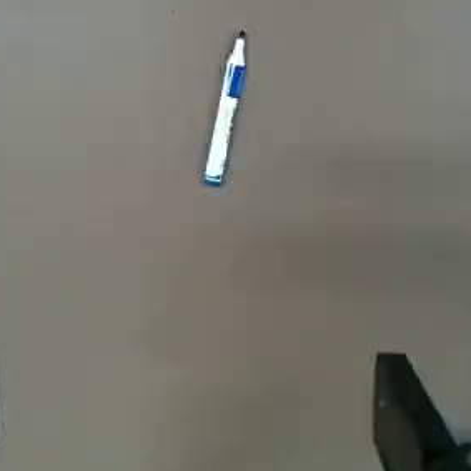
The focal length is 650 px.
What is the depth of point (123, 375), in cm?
59.3
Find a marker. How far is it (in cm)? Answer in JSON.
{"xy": [237, 64], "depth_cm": 55.6}
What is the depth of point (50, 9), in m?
0.56
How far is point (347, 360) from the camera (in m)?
0.60
